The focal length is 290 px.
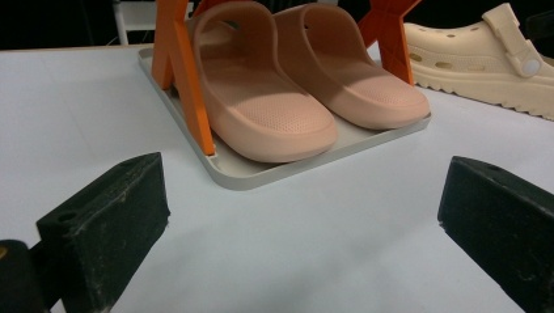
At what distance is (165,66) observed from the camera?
229mm

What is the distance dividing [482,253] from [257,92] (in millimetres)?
183

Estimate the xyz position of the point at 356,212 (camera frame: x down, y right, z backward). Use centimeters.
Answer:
(3.7, 5.3, -18.7)

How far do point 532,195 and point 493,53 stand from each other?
0.351 metres

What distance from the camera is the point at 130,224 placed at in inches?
2.80

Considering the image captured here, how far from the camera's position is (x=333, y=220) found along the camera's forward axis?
17.9cm

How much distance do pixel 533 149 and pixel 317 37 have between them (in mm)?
250

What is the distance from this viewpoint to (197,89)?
0.624 feet

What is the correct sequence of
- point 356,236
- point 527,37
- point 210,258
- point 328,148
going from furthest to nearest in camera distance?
point 527,37
point 328,148
point 356,236
point 210,258

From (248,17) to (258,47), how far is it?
0.029 m

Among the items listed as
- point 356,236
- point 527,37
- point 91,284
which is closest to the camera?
point 91,284

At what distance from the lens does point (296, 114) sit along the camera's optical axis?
0.205m

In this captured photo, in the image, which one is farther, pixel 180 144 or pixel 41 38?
pixel 41 38

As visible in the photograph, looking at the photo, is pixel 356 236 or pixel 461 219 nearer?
pixel 461 219

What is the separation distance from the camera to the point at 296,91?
23.9 centimetres

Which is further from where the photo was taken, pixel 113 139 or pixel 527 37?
pixel 527 37

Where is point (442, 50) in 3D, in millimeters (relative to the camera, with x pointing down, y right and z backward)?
(-132, 205, -351)

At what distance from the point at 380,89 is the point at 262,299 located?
0.208 metres

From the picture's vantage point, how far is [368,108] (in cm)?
25.2

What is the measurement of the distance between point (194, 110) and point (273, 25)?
4.98 inches

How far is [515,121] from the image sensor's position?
33.2 centimetres

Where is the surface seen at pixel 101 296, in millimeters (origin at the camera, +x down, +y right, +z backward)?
(30, -38, -61)

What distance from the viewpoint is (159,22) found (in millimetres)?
210
